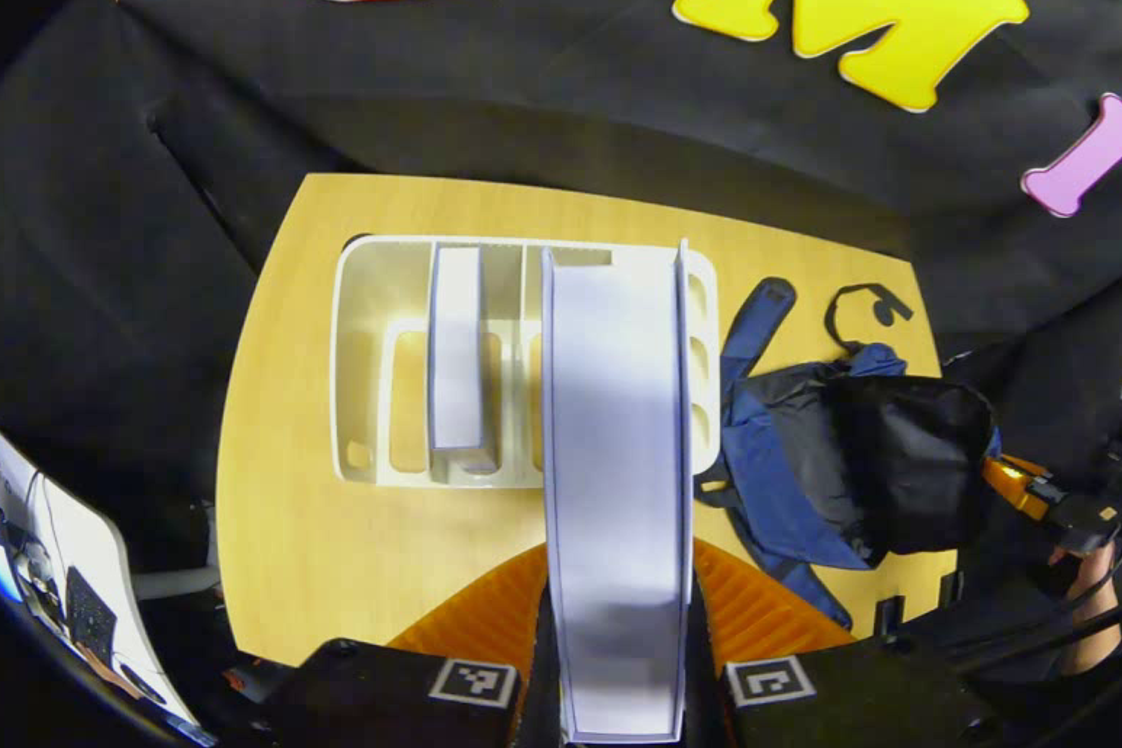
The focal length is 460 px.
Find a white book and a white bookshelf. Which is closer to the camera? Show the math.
White book: at (619, 475), depth ~ 11.0 cm
White bookshelf: at (370, 404), depth ~ 42.2 cm
Comparison: 11.0 < 42.2
Answer: white book
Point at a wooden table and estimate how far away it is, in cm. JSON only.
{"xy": [312, 548], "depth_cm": 35.4}
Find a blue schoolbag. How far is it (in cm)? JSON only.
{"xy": [804, 462], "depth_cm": 52.5}
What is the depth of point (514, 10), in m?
0.331
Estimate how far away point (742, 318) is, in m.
0.612
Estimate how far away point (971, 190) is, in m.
0.529
